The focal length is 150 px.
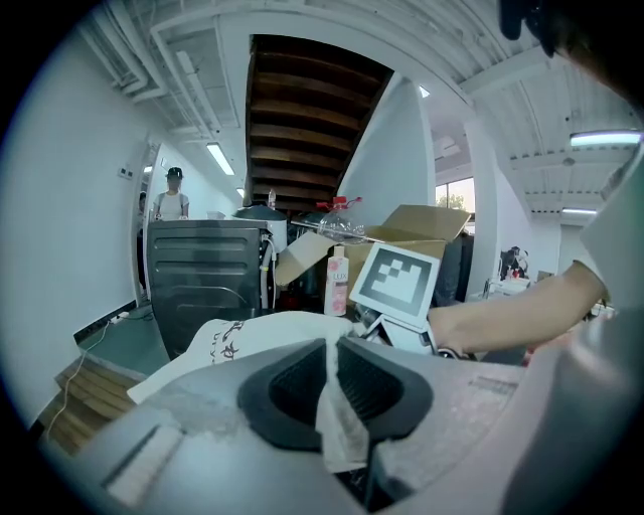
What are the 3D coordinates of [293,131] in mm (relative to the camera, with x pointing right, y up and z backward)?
(-348, 1397, -1330)

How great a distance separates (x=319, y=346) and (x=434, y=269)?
0.112 meters

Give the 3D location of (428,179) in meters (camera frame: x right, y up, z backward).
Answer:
(0.700, 0.553, -0.850)

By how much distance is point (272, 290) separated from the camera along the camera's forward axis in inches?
25.17

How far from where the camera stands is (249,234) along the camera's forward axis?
0.529 metres

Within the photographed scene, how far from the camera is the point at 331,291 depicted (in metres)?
0.442

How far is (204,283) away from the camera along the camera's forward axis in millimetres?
498

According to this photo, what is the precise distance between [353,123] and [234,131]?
6.075 ft

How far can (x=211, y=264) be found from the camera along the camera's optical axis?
500 mm

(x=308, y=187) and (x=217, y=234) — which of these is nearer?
(x=217, y=234)

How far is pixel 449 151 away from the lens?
118.84 inches

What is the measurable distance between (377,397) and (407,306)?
70 millimetres

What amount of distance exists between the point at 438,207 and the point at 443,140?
158.22 inches

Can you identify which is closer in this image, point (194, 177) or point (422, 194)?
point (422, 194)

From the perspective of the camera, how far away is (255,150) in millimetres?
1436

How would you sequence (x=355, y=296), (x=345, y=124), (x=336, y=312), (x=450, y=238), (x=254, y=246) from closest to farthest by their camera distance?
1. (x=355, y=296)
2. (x=336, y=312)
3. (x=254, y=246)
4. (x=450, y=238)
5. (x=345, y=124)

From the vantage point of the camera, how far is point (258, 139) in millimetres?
1318
